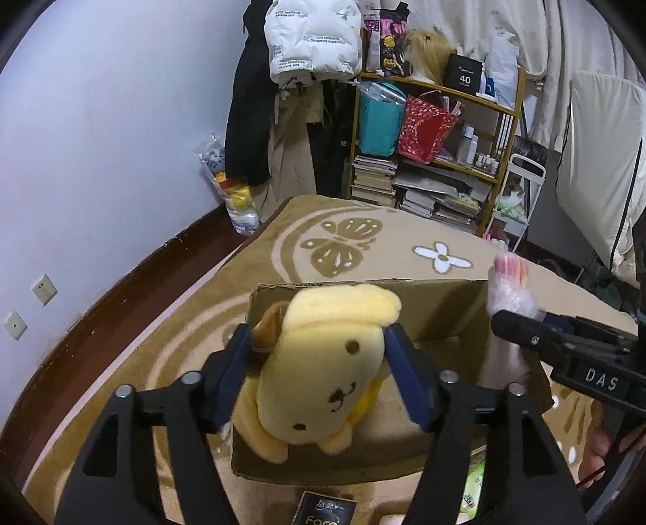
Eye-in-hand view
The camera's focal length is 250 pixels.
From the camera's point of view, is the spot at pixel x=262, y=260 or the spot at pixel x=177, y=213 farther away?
The spot at pixel x=177, y=213 is more distant.
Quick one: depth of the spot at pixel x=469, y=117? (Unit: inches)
About 34.7 inches from the camera.
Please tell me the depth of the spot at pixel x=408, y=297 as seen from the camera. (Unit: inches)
About 8.3 inches.
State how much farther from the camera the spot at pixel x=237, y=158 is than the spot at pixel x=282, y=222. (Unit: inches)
by 15.7 inches
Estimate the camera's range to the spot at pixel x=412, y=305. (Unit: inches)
That's 8.7 inches.
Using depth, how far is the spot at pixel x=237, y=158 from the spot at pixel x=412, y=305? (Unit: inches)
My estimate is 37.0 inches.
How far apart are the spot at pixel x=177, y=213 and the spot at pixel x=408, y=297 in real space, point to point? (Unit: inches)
43.2 inches or so.
